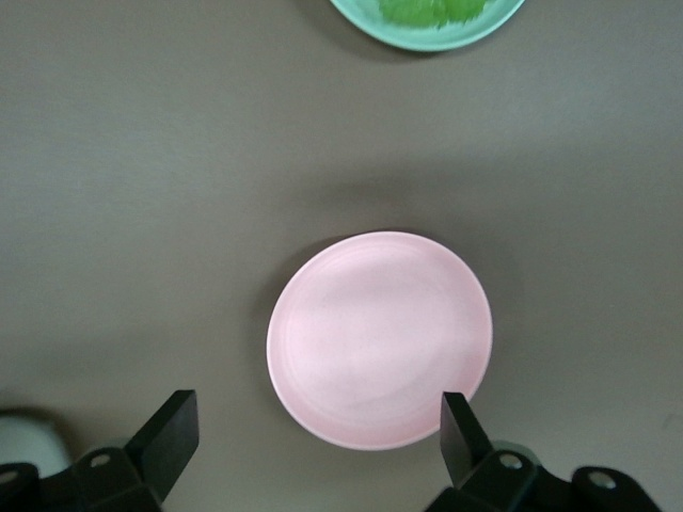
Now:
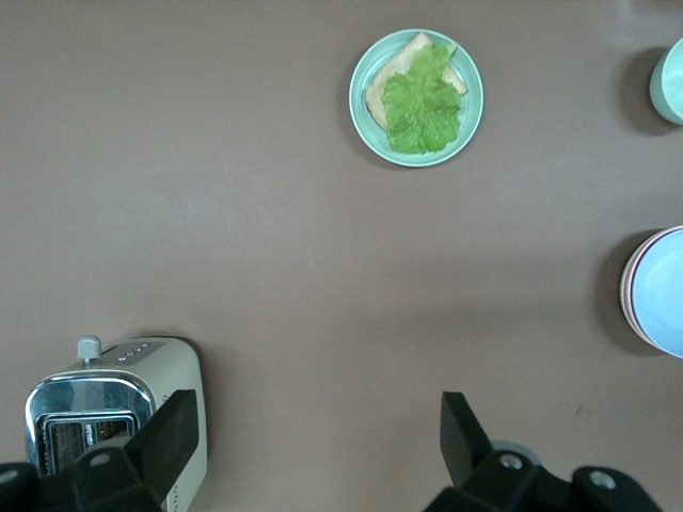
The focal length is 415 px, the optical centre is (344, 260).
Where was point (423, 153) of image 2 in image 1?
[440, 25]
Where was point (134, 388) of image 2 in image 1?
out of view
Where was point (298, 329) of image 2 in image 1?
[241, 365]
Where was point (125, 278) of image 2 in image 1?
out of view
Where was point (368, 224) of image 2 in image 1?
[348, 170]
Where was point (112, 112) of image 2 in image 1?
out of view
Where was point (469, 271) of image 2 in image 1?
[520, 237]
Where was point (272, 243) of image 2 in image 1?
[171, 221]
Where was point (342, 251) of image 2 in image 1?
[304, 223]
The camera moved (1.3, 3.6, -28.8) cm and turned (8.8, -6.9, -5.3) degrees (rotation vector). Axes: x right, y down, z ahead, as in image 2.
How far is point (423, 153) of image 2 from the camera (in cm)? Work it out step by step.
Match in image 1: (440, 25)
Lens distortion: small
Corrected for the turn = (440, 25) rotated by (-8.8, 6.9, 5.3) degrees = (504, 108)
Shift in x = 504 - 423 = 81 px
Pixels from centre = 504 - 344 = 160 px
Depth = (focal length * move right - pixels from centre * move ahead) / shift = (415 * 1.3 - 160 * (-28.8)) / 81 = (539.5 - (-4608)) / 81 = 5147.5 / 81 = 63.5 cm
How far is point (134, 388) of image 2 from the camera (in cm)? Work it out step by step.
Match in image 1: out of view, so can't triangulate
Depth: about 47.3 cm
